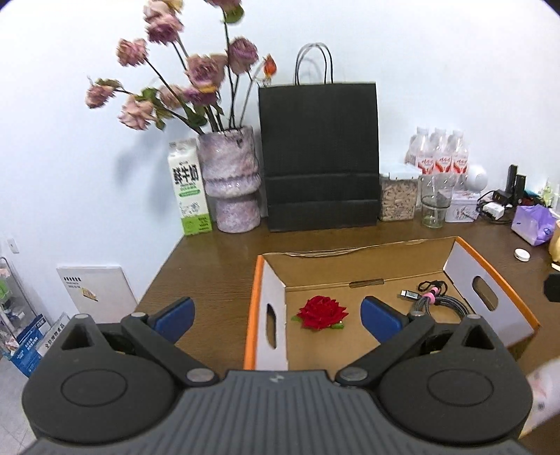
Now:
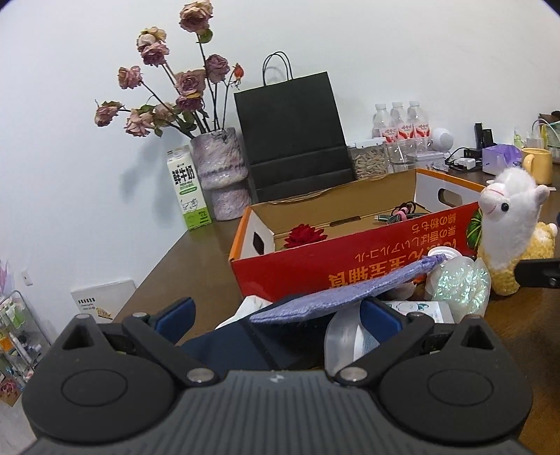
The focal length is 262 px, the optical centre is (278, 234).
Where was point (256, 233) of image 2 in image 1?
[269, 305]
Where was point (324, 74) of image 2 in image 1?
[372, 85]
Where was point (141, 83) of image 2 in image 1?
[145, 61]
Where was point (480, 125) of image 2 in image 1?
[515, 168]
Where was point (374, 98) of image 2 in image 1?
[417, 118]
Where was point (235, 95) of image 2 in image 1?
[260, 90]
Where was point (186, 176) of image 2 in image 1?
[188, 176]
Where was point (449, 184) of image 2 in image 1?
[489, 278]
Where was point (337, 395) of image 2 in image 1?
on the gripper
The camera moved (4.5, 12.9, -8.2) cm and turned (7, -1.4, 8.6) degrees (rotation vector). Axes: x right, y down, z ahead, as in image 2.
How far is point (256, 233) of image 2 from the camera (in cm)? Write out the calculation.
Same point in image 1: (269, 305)
Lens distortion: small
With the camera's turn undone = (269, 305) rotated by (-7, 1.4, -8.6) degrees = (289, 341)
Shift in y = 341 - 233 = 108 px
Pixels from centre = 341 - 234 = 107 px
Depth = (focal length * move down - pixels from centre * move ahead) / shift = (262 * 12.9 - 107 * (-8.2)) / 108 = (3379.8 - (-877.4)) / 108 = 4257.2 / 108 = 39.4 cm
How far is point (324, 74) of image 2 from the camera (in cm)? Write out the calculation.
Same point in image 1: (372, 85)
Lens distortion: too large to triangulate
Estimated depth ≈ 57.3 cm
